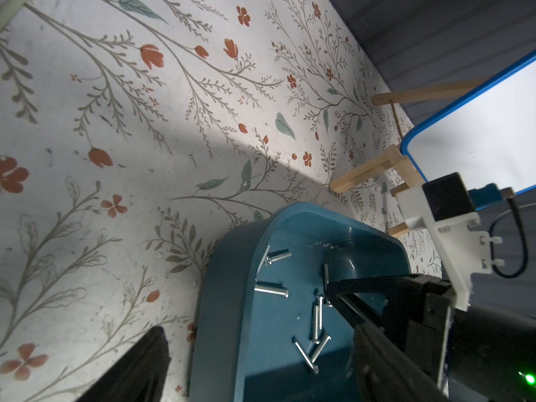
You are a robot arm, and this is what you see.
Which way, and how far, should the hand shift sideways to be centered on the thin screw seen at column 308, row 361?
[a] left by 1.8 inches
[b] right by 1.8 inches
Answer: [b]
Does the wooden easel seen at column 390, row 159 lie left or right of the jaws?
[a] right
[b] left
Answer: [a]
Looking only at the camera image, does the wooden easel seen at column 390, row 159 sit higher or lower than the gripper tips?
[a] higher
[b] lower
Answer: [a]
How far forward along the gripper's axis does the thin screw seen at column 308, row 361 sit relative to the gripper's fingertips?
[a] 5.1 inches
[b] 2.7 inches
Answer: [b]
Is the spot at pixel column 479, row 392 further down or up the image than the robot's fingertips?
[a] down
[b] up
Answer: [a]
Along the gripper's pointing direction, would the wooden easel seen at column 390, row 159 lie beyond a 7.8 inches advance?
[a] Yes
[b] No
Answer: [b]
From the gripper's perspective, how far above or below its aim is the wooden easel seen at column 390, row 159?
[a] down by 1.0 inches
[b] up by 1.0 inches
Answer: [b]
